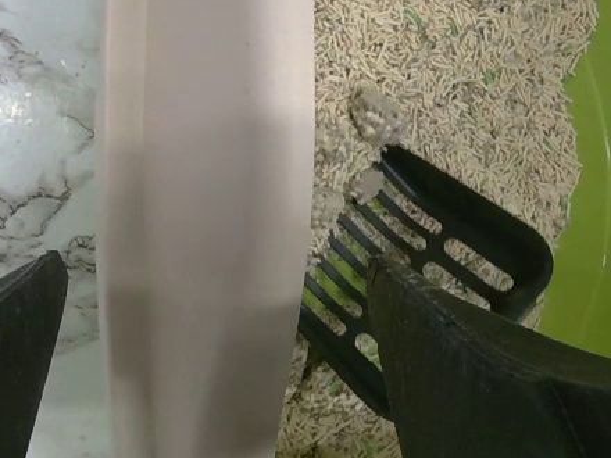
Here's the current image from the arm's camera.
How far must I push the gripper forward so the fingertips line up with the litter box @ x=207, y=93? Roughly is fine.
=> 2 centimetres
Is the separation between the black slotted scoop and the tool tip below 6.9 centimetres? Write 1 for yes and 0 for no.
=> 0
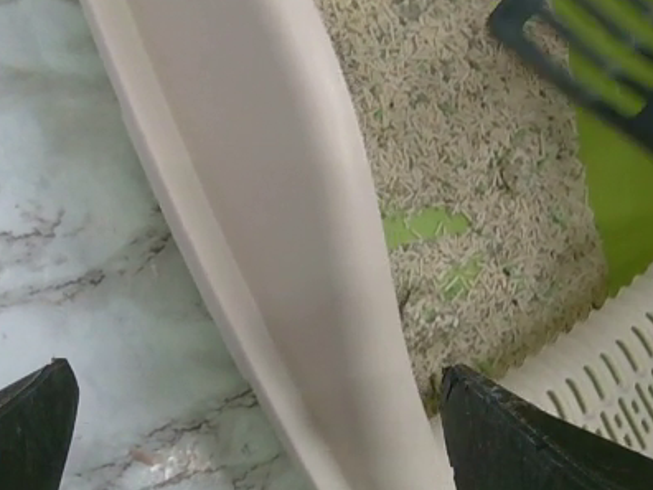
How far must I push the gripper forward so the fingertips line up with the litter box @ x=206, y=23? Roughly is fine.
=> 9 centimetres
